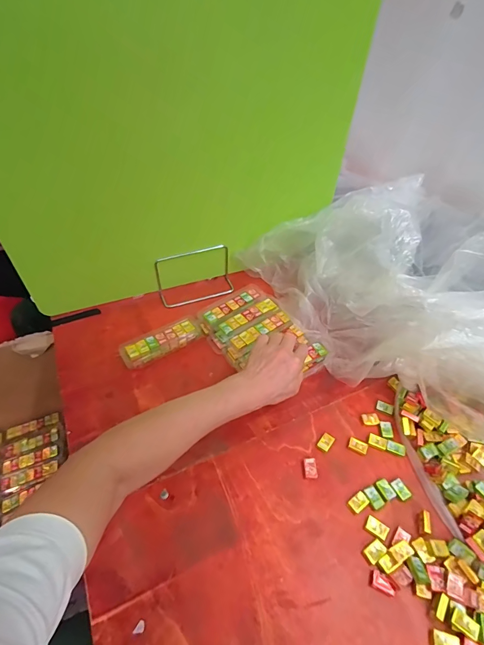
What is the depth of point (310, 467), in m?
0.47
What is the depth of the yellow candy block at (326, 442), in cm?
50.2
